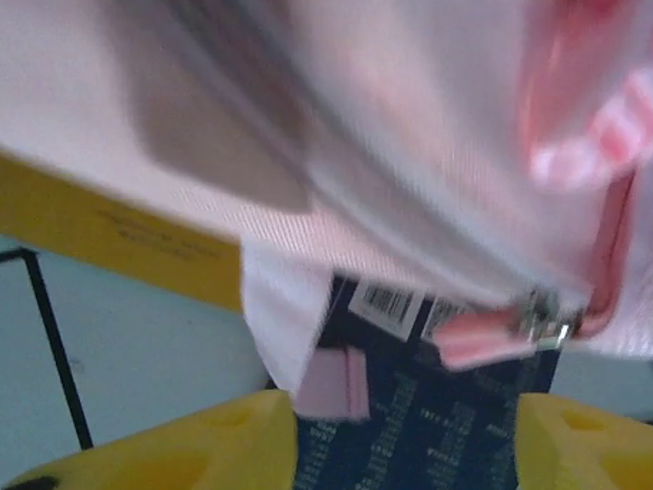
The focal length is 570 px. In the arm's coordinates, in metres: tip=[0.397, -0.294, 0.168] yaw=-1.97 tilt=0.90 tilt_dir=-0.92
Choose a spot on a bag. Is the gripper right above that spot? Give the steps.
Bag: pixel (547, 96)
Where the gripper would land: (193, 398)
Gap right in the image ≈ 0.024 m
Gap up in the image ≈ 0.060 m
Image right, in the arm's axes = (cos(yaw), sin(yaw)) = (cos(-1.97), sin(-1.97)) = (-0.389, -0.921)
Image up, in the arm's axes = (-sin(yaw), cos(yaw)) = (0.921, -0.389)
Move = gap right · image right + gap up · image up = 0.024 · (-0.389, -0.921) + 0.060 · (0.921, -0.389) = (0.046, -0.045) m
New position = tip + move = (0.397, -0.294) + (0.046, -0.045) = (0.443, -0.339) m
Distance to move = √(0.046² + (-0.045)²) = 0.064 m
Lined up (within 0.02 m)? 0.064 ≥ 0.02, so no
